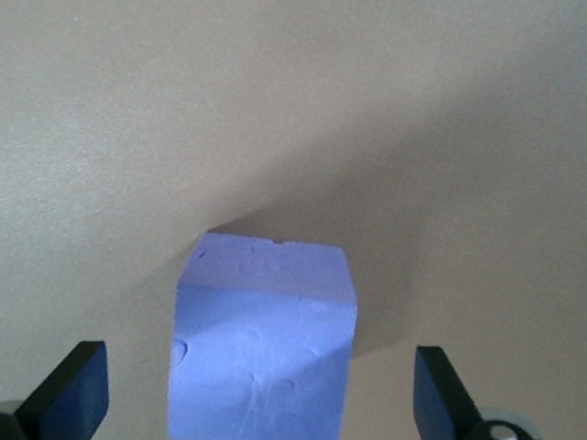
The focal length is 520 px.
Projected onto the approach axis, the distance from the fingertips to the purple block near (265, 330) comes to 0.8 cm.
